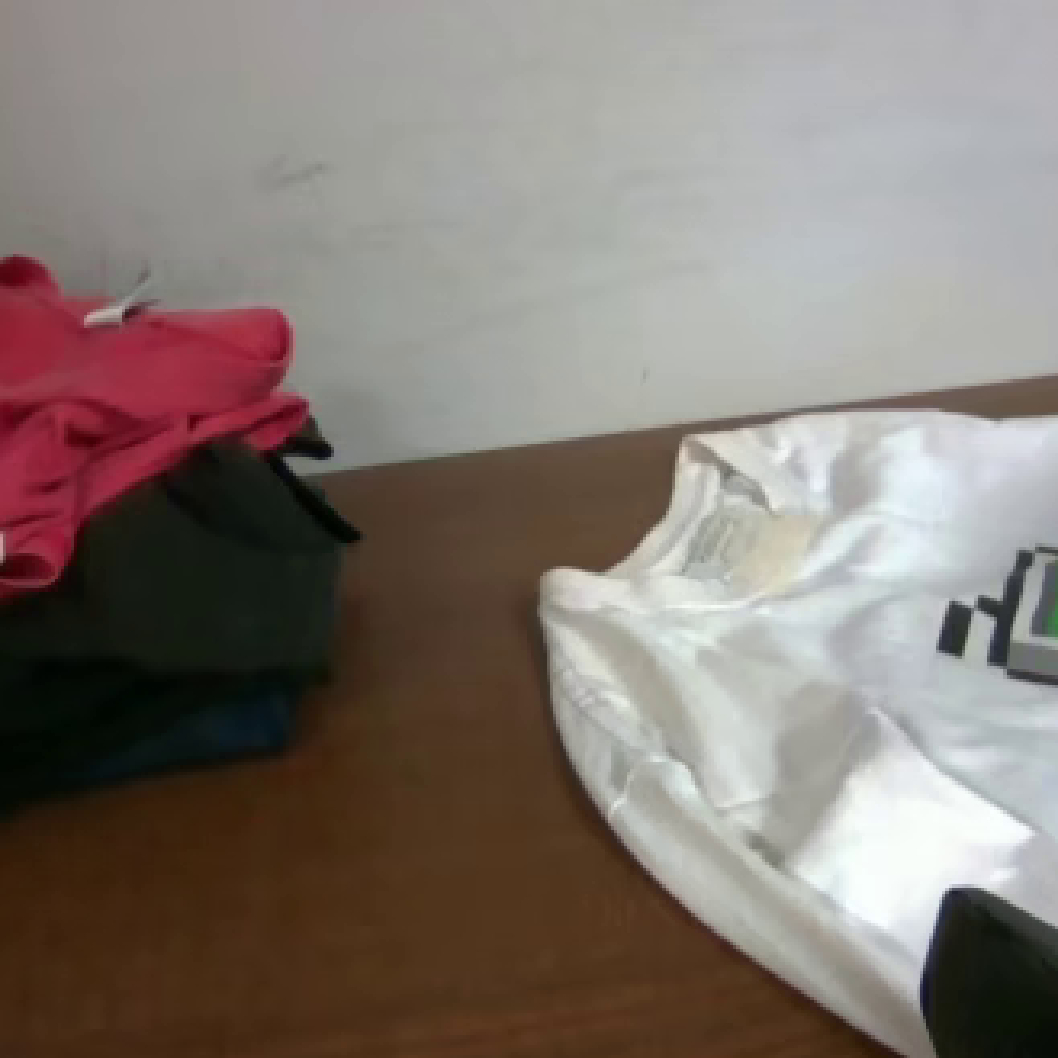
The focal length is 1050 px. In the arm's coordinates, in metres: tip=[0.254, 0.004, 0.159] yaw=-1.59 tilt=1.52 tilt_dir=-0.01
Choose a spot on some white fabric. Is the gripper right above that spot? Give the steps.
White fabric: at (828, 770)
Spot straight below the gripper: below the image
Error right in the image ~ 0.110 m
Error up in the image ~ 0.195 m
Image right, in the arm's axes = (cos(yaw), sin(yaw)) = (cos(-1.59), sin(-1.59)) = (-0.019, -1.000)
Image up, in the arm's axes = (-sin(yaw), cos(yaw)) = (1.000, -0.019)
Move = error right * image right + error up * image up = 0.110 * (-0.019, -1.000) + 0.195 * (1.000, -0.019) = (0.193, -0.114) m
Goal = tip + move = (0.254, 0.004) + (0.193, -0.114) = (0.447, -0.110) m
Distance to move = sqrt(0.193**2 + (-0.114)**2) = 0.224 m
Lined up (within 0.02 m)? 0.224 >= 0.02, so no
